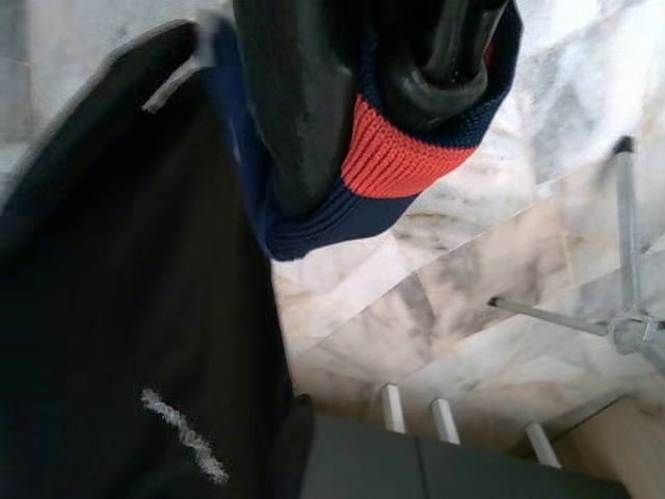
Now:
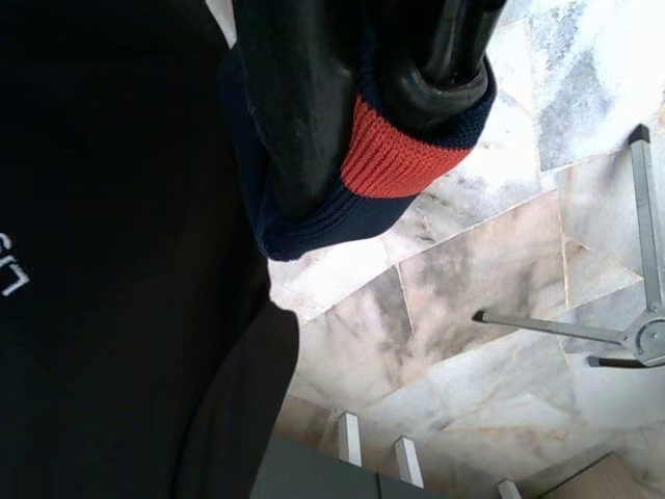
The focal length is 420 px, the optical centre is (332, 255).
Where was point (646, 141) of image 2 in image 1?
[629, 152]
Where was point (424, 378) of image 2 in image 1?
[451, 352]
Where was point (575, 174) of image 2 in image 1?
[568, 182]
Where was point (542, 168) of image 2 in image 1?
[537, 182]
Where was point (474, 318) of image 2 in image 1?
[489, 304]
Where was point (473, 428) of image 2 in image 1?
[498, 386]
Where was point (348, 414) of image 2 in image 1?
[389, 385]
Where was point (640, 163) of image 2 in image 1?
[624, 172]
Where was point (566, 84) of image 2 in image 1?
[552, 113]
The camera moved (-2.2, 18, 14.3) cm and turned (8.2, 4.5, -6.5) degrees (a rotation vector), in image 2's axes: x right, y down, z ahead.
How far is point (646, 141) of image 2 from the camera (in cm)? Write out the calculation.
Same point in image 1: (629, 152)
Lens distortion: small
With the camera's turn undone = (629, 152) rotated by (-8.2, -4.5, 6.5) degrees = (583, 247)
Disparity in y = 247 − 141 = 106 px
Pixels from centre = 247 − 255 = -8 px
Depth = (focal length × move down − pixels from centre × move ahead) / disparity = (420 × 18 − (-8) × 14.3) / 106 = (7560 − (-114.4)) / 106 = 7674.4 / 106 = 72.4 cm
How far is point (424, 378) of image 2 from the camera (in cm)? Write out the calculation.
Same point in image 1: (451, 352)
Lens distortion: small
With the camera's turn undone = (451, 352) rotated by (-8.2, -4.5, 6.5) degrees = (405, 427)
Disparity in y = 427 − 378 = 49 px
Pixels from centre = 427 − 255 = 172 px
Depth = (focal length × move down − pixels from centre × move ahead) / disparity = (420 × 18 − 172 × 14.3) / 49 = (7560 − 2459.6) / 49 = 5100.4 / 49 = 104.1 cm
